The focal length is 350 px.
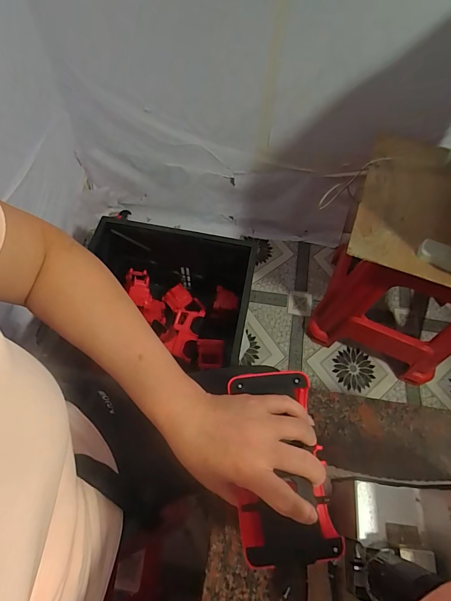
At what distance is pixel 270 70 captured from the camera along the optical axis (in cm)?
82.8

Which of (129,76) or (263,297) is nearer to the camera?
(129,76)

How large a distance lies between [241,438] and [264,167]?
105.8cm

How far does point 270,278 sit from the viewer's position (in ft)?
4.39

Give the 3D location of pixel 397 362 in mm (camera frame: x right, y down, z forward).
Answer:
(572, 206, 1152)

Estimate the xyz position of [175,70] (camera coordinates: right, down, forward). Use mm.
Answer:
(-126, -586, 884)

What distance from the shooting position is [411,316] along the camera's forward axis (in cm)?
129.9

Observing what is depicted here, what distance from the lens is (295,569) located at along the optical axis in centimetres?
33.6

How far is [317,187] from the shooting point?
1204 millimetres

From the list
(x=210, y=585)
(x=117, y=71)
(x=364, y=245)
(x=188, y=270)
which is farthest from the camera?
(x=188, y=270)

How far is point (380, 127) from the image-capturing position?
3.386 feet

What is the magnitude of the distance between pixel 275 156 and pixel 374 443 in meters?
0.99

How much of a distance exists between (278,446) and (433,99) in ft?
3.52

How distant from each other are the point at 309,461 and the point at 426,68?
103.2 cm

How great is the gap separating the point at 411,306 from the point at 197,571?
1.10 m

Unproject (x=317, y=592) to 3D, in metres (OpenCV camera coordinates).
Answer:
(0.083, 0.264, 0.313)

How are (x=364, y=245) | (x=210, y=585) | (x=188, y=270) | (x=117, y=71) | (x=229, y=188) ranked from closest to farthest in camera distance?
(x=210, y=585), (x=364, y=245), (x=117, y=71), (x=188, y=270), (x=229, y=188)

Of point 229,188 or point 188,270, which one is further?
point 229,188

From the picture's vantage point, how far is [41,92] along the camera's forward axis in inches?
41.21

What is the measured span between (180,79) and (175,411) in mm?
910

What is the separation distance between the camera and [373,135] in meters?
1.05

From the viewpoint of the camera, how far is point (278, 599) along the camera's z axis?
0.33 meters

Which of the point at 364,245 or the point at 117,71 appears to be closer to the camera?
the point at 364,245
